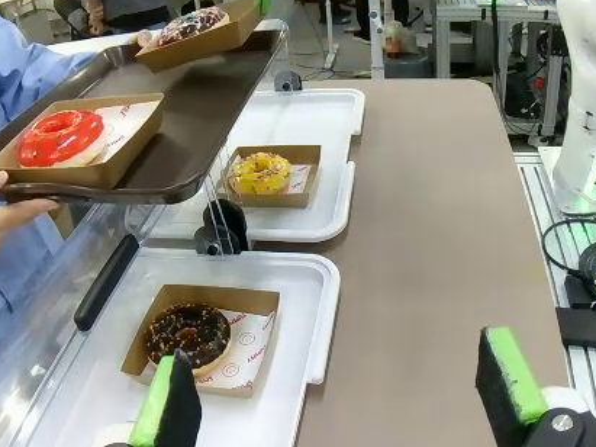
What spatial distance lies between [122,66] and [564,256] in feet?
2.488

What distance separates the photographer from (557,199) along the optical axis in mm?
926

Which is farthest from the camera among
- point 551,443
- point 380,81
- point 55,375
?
point 380,81

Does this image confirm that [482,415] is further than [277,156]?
No

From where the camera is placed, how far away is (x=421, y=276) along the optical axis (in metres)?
0.615

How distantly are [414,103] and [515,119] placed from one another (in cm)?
175.4

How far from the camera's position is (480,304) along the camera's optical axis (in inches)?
22.44

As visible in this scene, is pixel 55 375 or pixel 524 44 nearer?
pixel 55 375

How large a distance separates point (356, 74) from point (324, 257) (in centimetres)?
339.6

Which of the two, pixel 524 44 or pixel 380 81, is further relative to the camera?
pixel 524 44

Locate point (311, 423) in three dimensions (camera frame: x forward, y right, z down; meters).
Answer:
(0.474, 0.013, 0.189)

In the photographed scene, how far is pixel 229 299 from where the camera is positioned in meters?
0.587

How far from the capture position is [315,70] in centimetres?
401.1

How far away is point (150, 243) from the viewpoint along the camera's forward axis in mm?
694

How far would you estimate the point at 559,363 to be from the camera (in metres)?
0.489

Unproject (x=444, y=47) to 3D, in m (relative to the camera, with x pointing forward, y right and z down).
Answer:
(2.227, 0.668, -0.792)

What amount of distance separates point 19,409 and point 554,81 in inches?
97.68

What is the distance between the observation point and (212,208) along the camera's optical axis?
0.631 meters

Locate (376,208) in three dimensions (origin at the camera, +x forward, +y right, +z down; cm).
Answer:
(73.1, 11.0, -2.1)

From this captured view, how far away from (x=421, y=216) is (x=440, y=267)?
0.340 ft

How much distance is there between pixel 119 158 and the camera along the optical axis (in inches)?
17.11

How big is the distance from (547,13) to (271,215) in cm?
193.0

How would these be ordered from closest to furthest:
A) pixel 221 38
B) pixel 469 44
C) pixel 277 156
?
pixel 221 38 < pixel 277 156 < pixel 469 44
